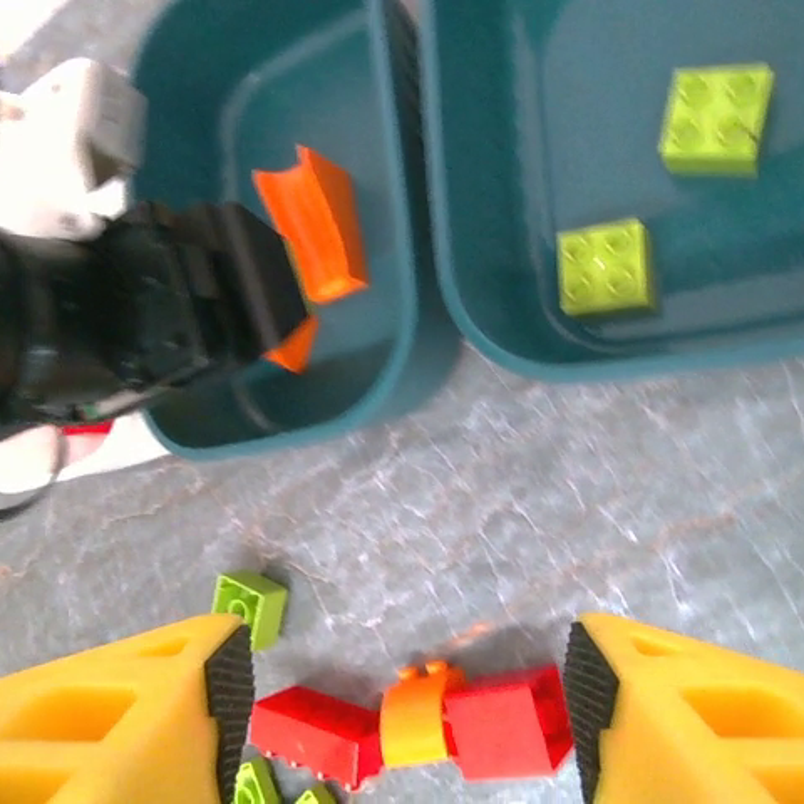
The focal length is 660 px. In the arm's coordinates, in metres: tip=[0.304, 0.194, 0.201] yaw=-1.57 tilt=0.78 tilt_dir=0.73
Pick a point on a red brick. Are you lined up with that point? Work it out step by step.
Red brick: at (510, 722)
Spot straight below the gripper: (676, 528)
Gap right in the picture ≈ -0.056 m
Gap up in the picture ≈ -0.072 m
Picture right, in the arm's axes = (cos(yaw), sin(yaw)) = (cos(-1.57), sin(-1.57)) = (0.001, -1.000)
Picture up, in the arm's axes = (-sin(yaw), cos(yaw)) = (1.000, 0.001)
Move = gap right × picture right + gap up × picture up = -0.056 × (0.001, -1.000) + (-0.072) × (1.000, 0.001) = (-0.072, 0.056) m
New position = tip + move = (0.304, 0.194) + (-0.072, 0.056) = (0.232, 0.250) m
Length of the move = √((-0.072)² + 0.056²) = 0.091 m
Lined up (within 0.02 m)? 0.091 ≥ 0.02, so no
